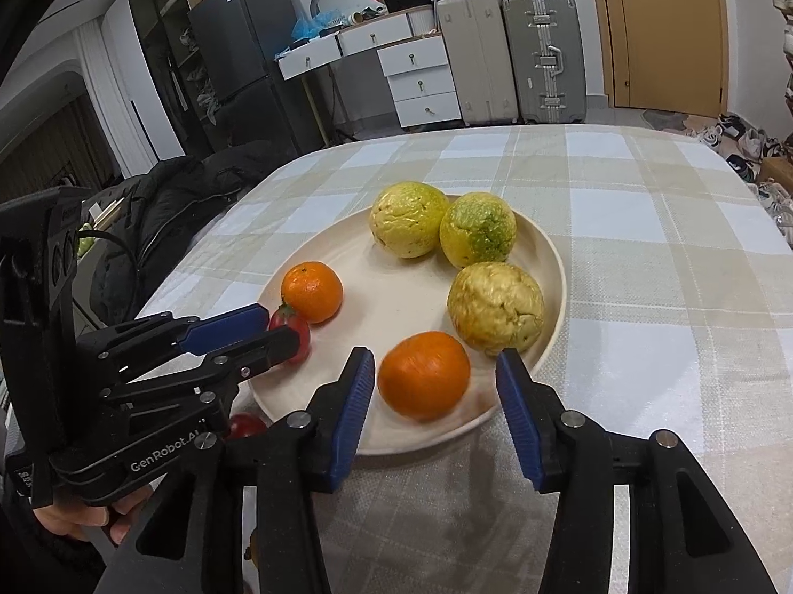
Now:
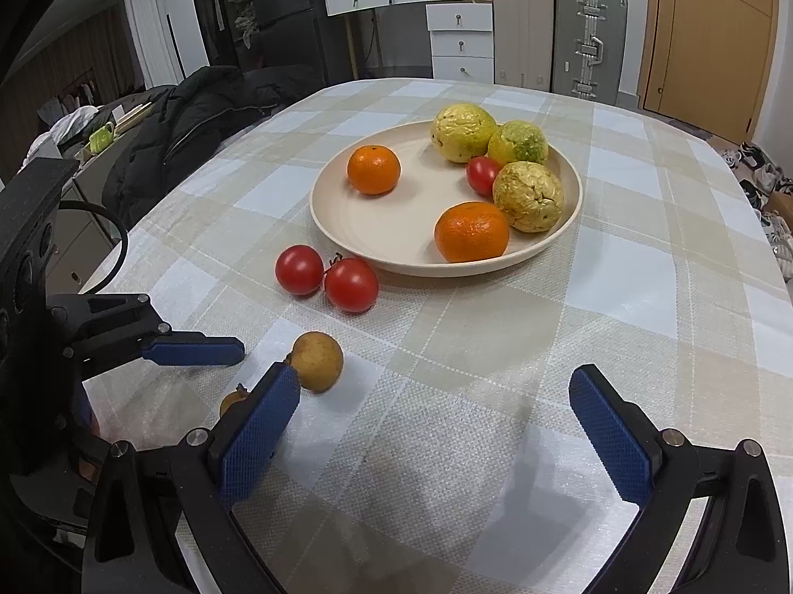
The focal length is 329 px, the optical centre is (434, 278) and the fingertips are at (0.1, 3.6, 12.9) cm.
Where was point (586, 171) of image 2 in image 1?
[569, 230]
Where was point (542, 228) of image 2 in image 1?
[524, 348]
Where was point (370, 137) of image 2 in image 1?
[312, 240]
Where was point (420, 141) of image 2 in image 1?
[366, 236]
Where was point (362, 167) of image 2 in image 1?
[293, 297]
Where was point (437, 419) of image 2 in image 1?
out of view
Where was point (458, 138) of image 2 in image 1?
[401, 234]
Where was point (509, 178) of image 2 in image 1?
[467, 298]
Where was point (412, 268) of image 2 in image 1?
[362, 442]
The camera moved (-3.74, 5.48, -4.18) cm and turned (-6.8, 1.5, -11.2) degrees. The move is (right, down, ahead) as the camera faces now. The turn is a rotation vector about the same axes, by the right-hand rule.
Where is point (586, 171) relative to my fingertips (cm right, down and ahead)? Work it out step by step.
Same point in image 1: (569, 230)
Lens distortion: too large to triangulate
Depth by eye ≈ 26.9 cm
Right of the camera ≈ 14.0 cm
Down from the camera ≈ -9.9 cm
From the fingertips = (right, down, depth) − fingertips = (14.0, -9.9, 26.9) − (0.1, 3.6, 12.9) = (13.9, -13.5, 14.0) cm
Between the fingers? no
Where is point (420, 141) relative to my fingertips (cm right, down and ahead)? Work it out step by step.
Same point in image 1: (366, 236)
Lens distortion: small
Corrected for the turn = (366, 236) rotated by (6.8, -1.5, 11.2) degrees = (369, 182)
Parallax in x = 369 − 420 = -51 px
Pixels from centre = 369 − 434 = -65 px
Depth = (focal length × move right − pixels from centre × move ahead) ÷ parallax = (329 × (-3.74) − (-65) × (-4.18)) ÷ (-51) = (-1230.46 − 271.7) ÷ (-51) = -1502.16 ÷ (-51) = 29.5 cm
Right of the camera ≈ -1.3 cm
Down from the camera ≈ -13.1 cm
From the fingertips = (right, down, depth) − fingertips = (-1.3, -13.1, 29.5) − (0.1, 3.6, 12.9) = (-1.4, -16.7, 16.6) cm
Between the fingers? no
